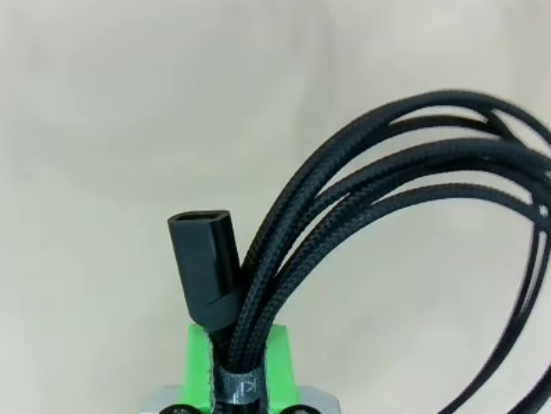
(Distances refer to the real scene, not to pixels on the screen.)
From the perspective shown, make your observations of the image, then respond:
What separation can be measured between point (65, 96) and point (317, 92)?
0.422ft

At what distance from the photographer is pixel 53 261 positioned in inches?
10.09

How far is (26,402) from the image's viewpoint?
28.2 cm

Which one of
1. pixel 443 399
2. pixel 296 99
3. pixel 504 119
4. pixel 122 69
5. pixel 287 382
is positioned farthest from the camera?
pixel 443 399

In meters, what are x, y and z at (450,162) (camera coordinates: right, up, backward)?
(0.049, 0.013, -0.133)

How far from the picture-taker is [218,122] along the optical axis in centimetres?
25.1

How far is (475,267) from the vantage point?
0.310 metres

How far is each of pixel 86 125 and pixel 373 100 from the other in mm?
150

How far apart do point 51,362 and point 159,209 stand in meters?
0.122

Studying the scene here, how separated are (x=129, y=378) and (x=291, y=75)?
204 mm

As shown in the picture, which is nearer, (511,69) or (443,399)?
(511,69)

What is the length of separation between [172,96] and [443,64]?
0.489ft

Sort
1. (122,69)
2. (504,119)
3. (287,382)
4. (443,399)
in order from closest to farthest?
(287,382) → (122,69) → (504,119) → (443,399)

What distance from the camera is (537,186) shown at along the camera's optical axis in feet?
0.457

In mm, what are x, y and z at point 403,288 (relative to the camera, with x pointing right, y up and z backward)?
(81, -50, -304)

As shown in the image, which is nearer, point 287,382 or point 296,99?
point 287,382

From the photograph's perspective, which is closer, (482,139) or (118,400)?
(482,139)

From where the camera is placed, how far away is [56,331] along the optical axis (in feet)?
0.886

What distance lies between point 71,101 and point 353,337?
21.8 centimetres

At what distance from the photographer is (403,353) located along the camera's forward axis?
321 millimetres

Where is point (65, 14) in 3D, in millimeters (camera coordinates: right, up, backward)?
(-100, 96, -218)

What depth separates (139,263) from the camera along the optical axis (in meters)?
0.266

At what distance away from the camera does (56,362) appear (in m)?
0.277
